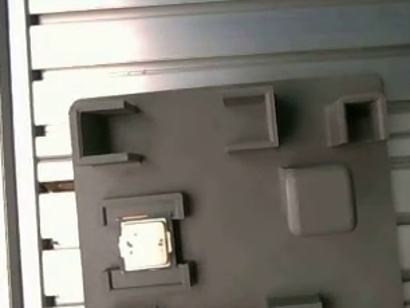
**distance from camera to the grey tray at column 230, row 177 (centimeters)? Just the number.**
36.9

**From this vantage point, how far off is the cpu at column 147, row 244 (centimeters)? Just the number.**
35.9

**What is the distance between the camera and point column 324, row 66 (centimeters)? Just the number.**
37.2

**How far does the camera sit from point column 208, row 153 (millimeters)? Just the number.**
370

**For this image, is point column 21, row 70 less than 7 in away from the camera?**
no

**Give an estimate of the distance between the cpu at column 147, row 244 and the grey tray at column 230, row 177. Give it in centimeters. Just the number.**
7.1

